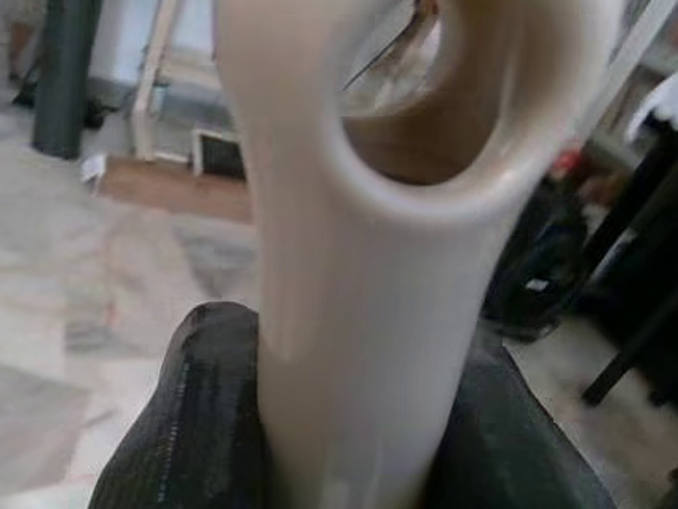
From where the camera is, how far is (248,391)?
0.230 ft

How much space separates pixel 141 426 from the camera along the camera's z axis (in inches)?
2.85

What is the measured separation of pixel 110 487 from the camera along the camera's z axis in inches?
2.61

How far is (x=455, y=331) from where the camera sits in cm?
6.4

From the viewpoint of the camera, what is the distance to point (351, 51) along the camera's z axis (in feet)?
0.230

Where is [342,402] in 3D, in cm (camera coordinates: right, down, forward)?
(0.0, 1.5, 6.3)

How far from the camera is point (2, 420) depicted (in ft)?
3.091

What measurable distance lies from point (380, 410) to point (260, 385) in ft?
0.045

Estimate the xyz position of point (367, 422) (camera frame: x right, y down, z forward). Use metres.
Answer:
(0.003, 0.017, 0.064)

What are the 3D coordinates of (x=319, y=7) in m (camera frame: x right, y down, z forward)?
(-0.002, -0.024, 0.065)

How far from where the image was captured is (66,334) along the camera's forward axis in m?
1.145

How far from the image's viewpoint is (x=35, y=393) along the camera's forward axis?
1.011 metres

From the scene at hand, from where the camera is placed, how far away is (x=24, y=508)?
84.9 cm

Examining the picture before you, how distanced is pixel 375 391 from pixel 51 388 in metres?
1.100
